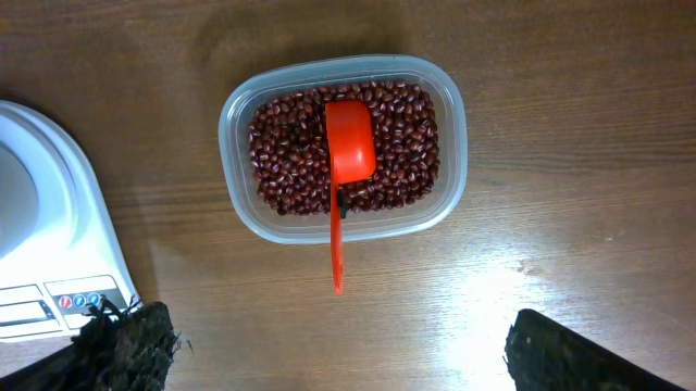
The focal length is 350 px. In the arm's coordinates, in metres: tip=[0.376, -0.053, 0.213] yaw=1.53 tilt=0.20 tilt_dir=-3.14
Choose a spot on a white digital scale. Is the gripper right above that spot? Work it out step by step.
White digital scale: pixel (63, 270)
Going straight down, the gripper lands at: (348, 191)
Error right in the image ≈ -0.257 m
Error up in the image ≈ -0.083 m
Image right, in the arm's axes = (cos(yaw), sin(yaw)) = (cos(1.53), sin(1.53)) = (0.041, 0.999)
Image up, in the arm's axes = (-sin(yaw), cos(yaw)) = (-0.999, 0.041)
Move = error right * image right + error up * image up = -0.257 * (0.041, 0.999) + (-0.083) * (-0.999, 0.041) = (0.072, -0.260) m
Goal = tip + move = (0.376, -0.053) + (0.072, -0.260) = (0.448, -0.313) m
Distance to move = sqrt(0.072^2 + (-0.260)^2) = 0.270 m
Lined up (within 0.02 m)? 0.270 >= 0.02, so no
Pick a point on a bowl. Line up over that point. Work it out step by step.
Bowl: pixel (288, 229)
Going straight down, the gripper lands at: (348, 191)
Error right in the image ≈ -0.043 m
Error up in the image ≈ -0.025 m
Image right, in the arm's axes = (cos(yaw), sin(yaw)) = (cos(1.53), sin(1.53)) = (0.041, 0.999)
Image up, in the arm's axes = (-sin(yaw), cos(yaw)) = (-0.999, 0.041)
Move = error right * image right + error up * image up = -0.043 * (0.041, 0.999) + (-0.025) * (-0.999, 0.041) = (0.023, -0.044) m
Goal = tip + move = (0.376, -0.053) + (0.023, -0.044) = (0.399, -0.097) m
Distance to move = sqrt(0.023^2 + (-0.044)^2) = 0.050 m
Lined up already (within 0.02 m)? 0.050 >= 0.02, so no
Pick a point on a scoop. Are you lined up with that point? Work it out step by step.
Scoop: pixel (349, 126)
Going straight down, the gripper lands at: (348, 191)
Error right in the image ≈ 0.000 m
Error up in the image ≈ 0.047 m
Image right, in the arm's axes = (cos(yaw), sin(yaw)) = (cos(1.53), sin(1.53)) = (0.041, 0.999)
Image up, in the arm's axes = (-sin(yaw), cos(yaw)) = (-0.999, 0.041)
Move = error right * image right + error up * image up = 0.000 * (0.041, 0.999) + 0.047 * (-0.999, 0.041) = (-0.047, 0.002) m
Goal = tip + move = (0.376, -0.053) + (-0.047, 0.002) = (0.329, -0.051) m
Distance to move = sqrt((-0.047)^2 + 0.002^2) = 0.047 m
Lined up (within 0.02 m)? 0.047 >= 0.02, so no
